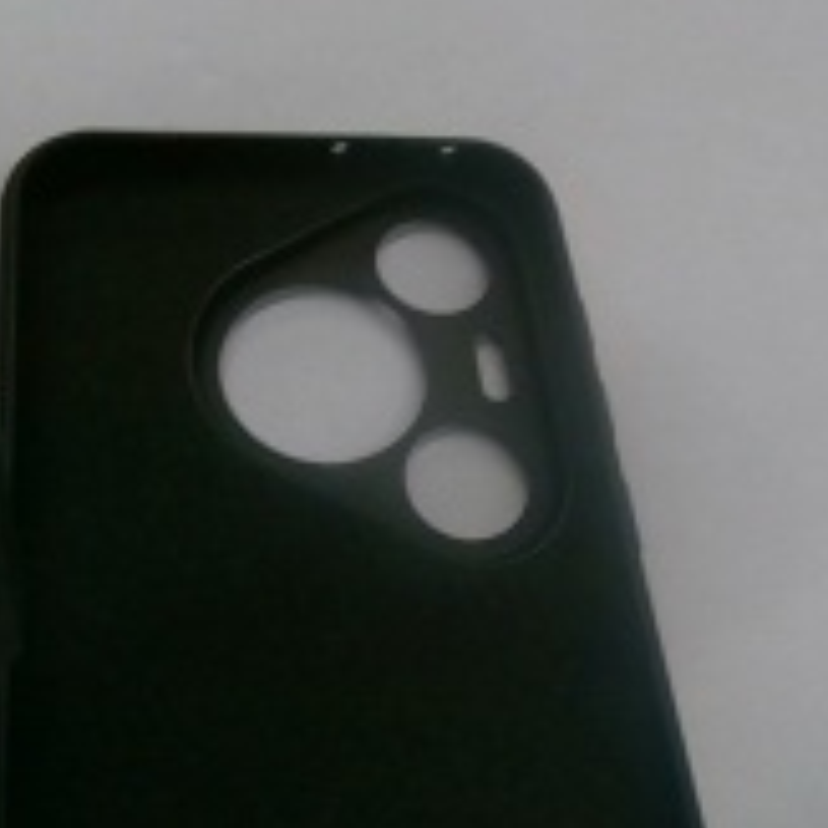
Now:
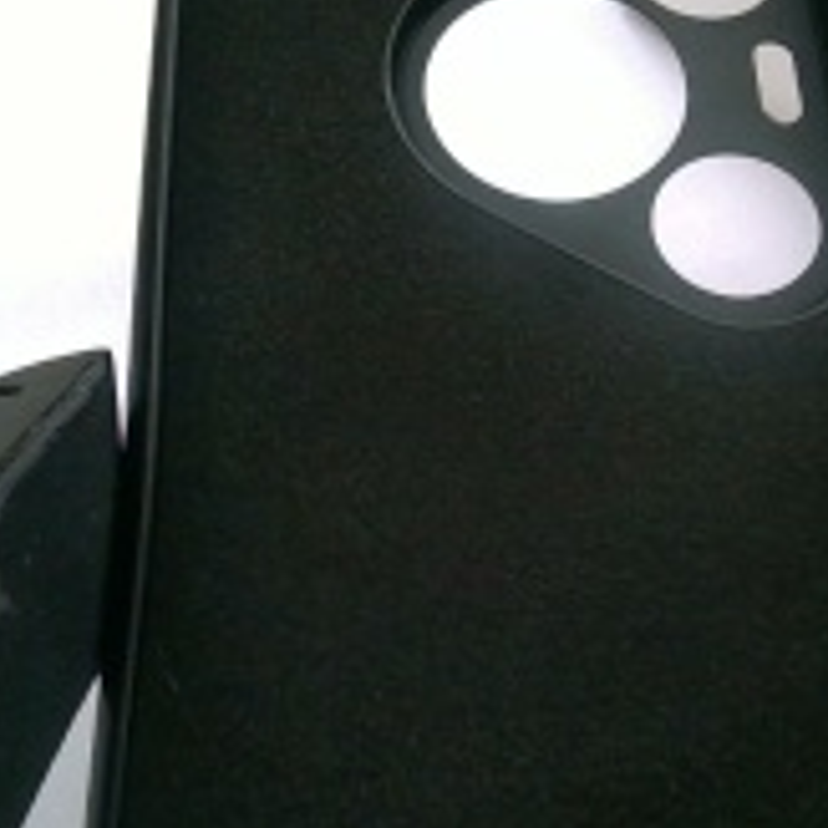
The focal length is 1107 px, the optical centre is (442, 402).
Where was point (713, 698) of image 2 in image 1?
moved
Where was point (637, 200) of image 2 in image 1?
moved
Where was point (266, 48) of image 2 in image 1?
moved
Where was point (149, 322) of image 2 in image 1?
on the gripper
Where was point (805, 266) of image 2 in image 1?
moved
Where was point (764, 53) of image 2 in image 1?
moved
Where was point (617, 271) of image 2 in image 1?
moved
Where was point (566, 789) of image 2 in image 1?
moved
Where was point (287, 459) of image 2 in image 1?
moved
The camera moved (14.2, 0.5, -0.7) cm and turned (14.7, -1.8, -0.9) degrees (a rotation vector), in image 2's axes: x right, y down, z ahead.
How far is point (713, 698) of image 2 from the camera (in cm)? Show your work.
Same point in image 1: it moved, so can't triangulate
Depth ~ 8.1 cm
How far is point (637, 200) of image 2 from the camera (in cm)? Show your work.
Same point in image 1: it moved, so can't triangulate
Depth ~ 10.0 cm
